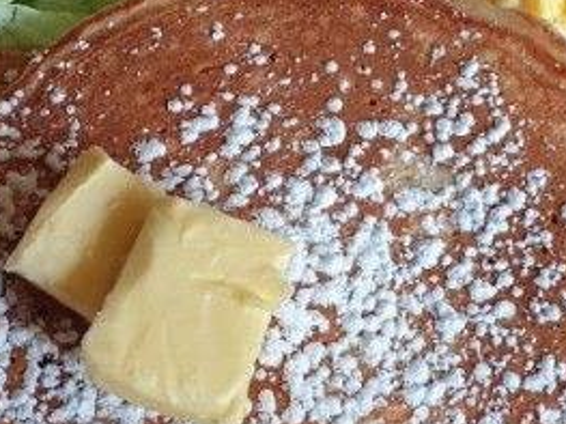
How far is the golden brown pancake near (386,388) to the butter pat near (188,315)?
3.6 centimeters
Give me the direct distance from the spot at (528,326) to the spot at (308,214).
3.9 centimeters
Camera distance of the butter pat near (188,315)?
36.3 centimeters
